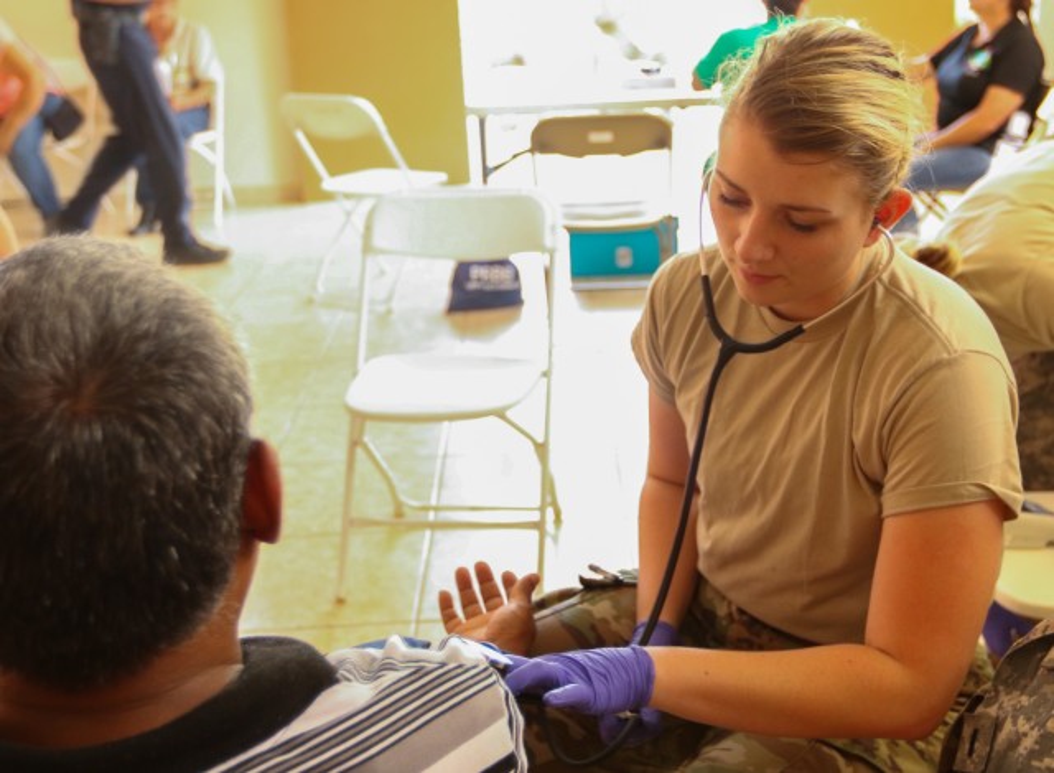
In the actual world, the purple latex glove at (588,679) is how far from the stethoscope at (699,442)? 0.28 m
